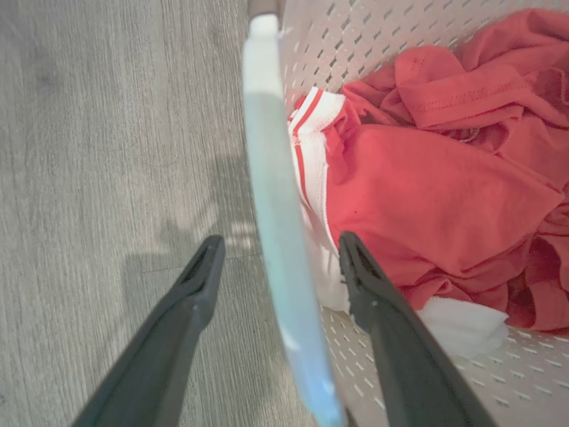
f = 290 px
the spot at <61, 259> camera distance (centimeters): 22.3
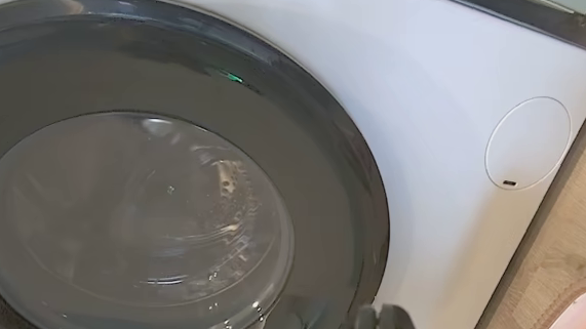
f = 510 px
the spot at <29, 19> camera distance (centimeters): 41.2
